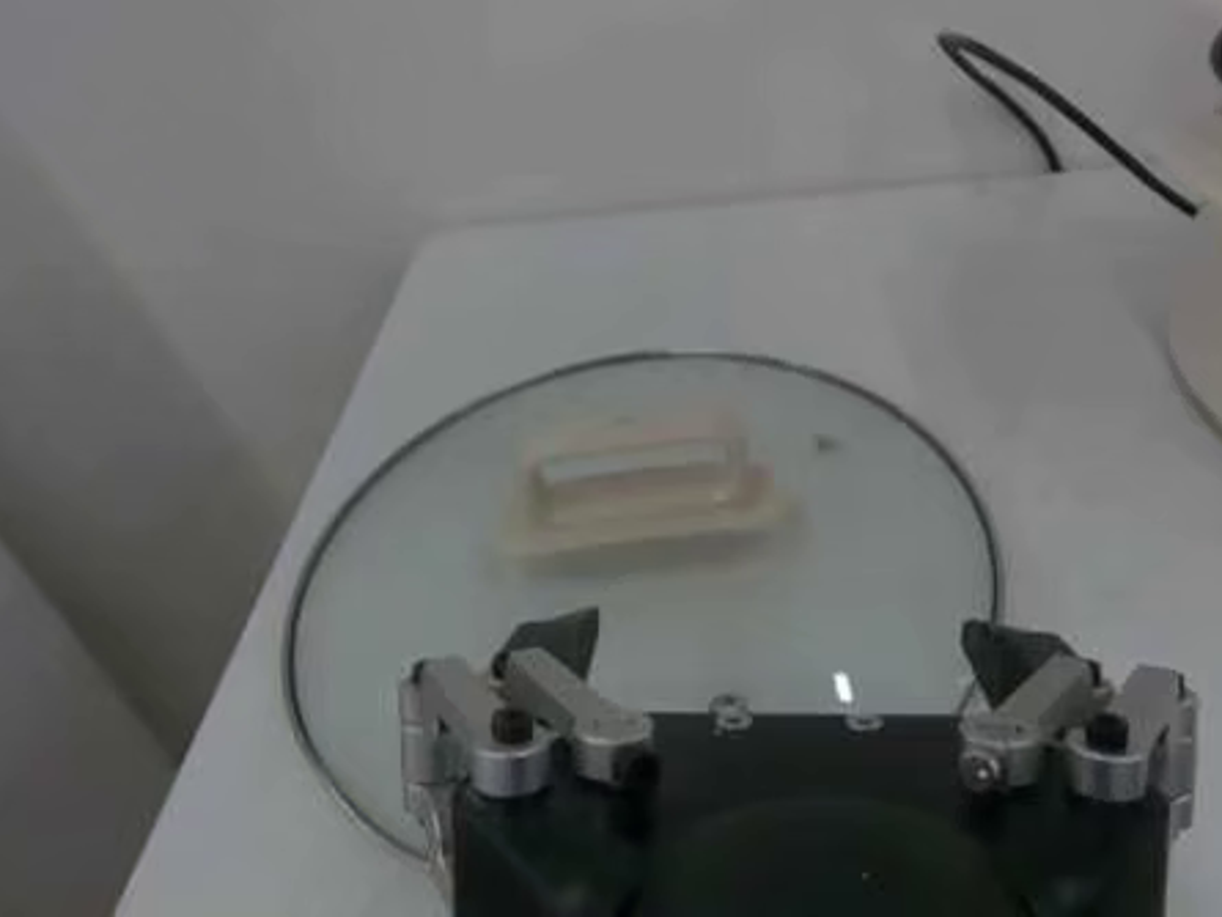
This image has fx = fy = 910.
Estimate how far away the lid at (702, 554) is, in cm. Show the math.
Actual span ≈ 28.0 cm
Edges: (284, 665), (966, 485)
Apparent span = √((966 − 284)² + (665 − 485)²) = 705 px
Depth = focal length × actual span / apparent span = 910 × 28.0 / 705 = 36.1 cm
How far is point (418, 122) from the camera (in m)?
0.58
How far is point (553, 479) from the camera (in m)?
0.34
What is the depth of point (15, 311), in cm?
61.0
